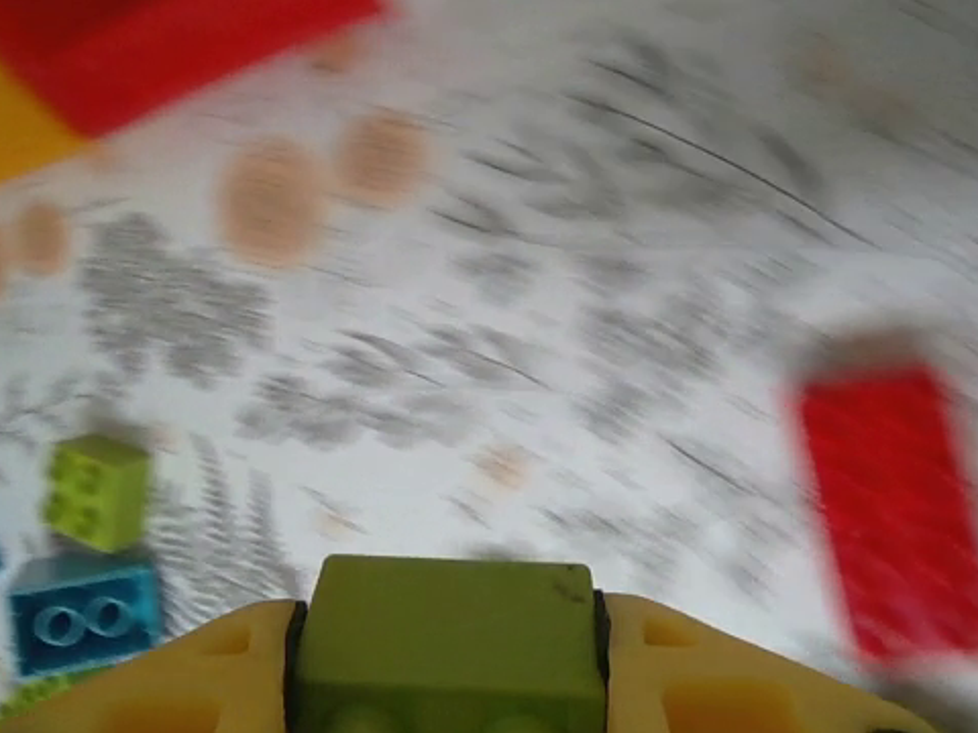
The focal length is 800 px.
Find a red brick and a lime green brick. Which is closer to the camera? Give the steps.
Red brick: pixel (895, 505), depth ≈ 17.0 cm
Lime green brick: pixel (447, 648), depth ≈ 8.1 cm
Comparison: 8.1 < 17.0
Answer: lime green brick
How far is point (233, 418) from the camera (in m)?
0.268
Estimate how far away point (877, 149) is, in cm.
18.2
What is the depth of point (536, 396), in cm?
22.2
